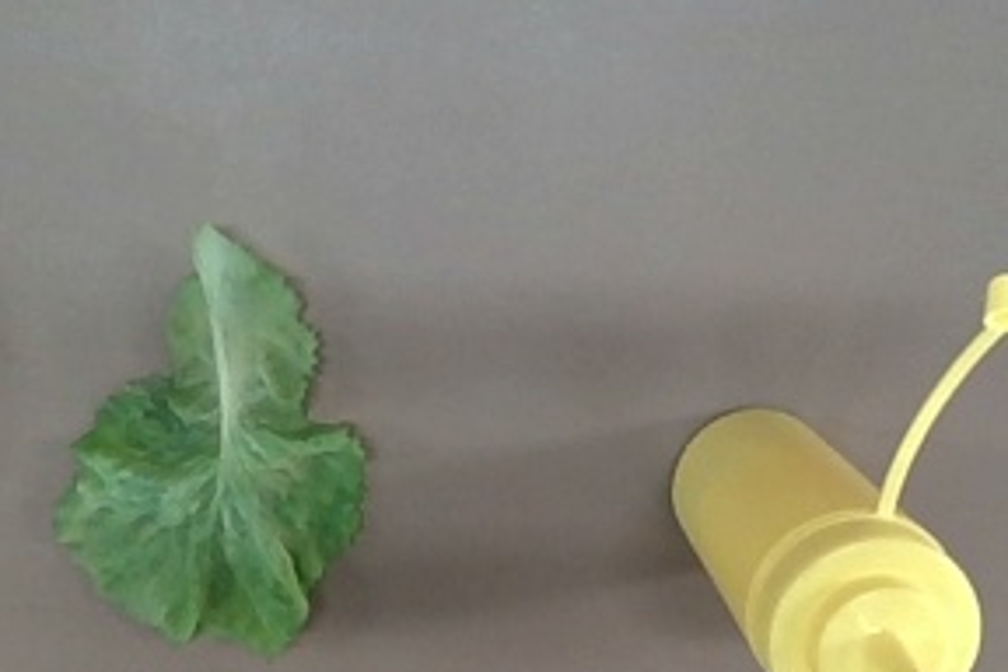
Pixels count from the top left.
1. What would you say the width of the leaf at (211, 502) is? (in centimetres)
About 11.1 cm.
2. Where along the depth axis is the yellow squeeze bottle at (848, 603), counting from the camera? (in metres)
About 0.309 m.
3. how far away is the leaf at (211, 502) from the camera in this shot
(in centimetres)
About 53.8 cm.
